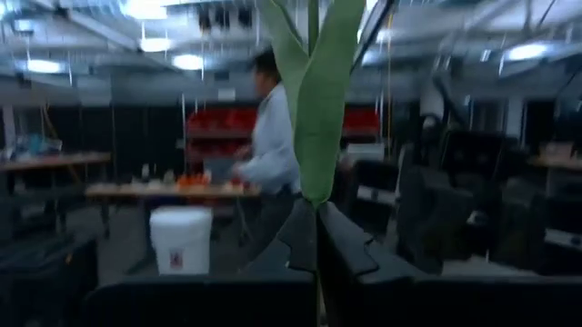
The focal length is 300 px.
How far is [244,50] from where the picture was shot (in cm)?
404.0

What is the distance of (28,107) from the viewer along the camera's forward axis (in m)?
4.137

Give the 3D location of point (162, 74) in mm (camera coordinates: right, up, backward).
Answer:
(-1825, 1278, -4096)

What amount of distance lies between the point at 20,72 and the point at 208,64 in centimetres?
264.1

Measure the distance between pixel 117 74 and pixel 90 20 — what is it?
88.0 cm

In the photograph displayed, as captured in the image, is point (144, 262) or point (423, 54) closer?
point (144, 262)

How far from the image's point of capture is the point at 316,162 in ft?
0.358

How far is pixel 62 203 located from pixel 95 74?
2.005 metres

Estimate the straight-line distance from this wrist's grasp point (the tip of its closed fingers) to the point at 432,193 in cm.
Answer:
12.8

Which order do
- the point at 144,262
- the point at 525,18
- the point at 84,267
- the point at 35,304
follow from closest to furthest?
the point at 35,304 < the point at 84,267 < the point at 144,262 < the point at 525,18

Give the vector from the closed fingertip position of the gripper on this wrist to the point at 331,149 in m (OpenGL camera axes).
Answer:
(0.004, 0.025, 0.000)

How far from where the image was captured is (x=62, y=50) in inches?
160.43

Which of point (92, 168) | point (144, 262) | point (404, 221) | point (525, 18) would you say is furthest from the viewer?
point (525, 18)

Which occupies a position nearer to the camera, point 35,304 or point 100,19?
point 35,304

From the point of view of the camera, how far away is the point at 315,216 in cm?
9.2

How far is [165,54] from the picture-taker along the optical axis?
4.116 metres

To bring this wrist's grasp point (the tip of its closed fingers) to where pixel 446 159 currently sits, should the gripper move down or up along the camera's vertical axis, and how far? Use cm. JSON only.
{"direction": "up", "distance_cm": 2.5}

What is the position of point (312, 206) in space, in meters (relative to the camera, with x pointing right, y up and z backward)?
(0.007, -0.014, -0.100)

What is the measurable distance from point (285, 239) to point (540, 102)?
16.878ft

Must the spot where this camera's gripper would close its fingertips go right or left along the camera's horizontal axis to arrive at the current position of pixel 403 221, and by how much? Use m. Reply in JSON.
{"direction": "right", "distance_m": 0.073}

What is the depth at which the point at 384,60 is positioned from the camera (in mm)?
4305

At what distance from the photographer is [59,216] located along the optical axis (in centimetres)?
305.1

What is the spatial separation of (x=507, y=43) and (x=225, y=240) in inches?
176.83

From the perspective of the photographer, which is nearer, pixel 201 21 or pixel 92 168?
pixel 92 168

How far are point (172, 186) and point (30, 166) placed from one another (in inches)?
51.34

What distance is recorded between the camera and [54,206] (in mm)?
3025

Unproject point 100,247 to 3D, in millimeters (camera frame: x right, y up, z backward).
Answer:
(-1993, -844, -3023)
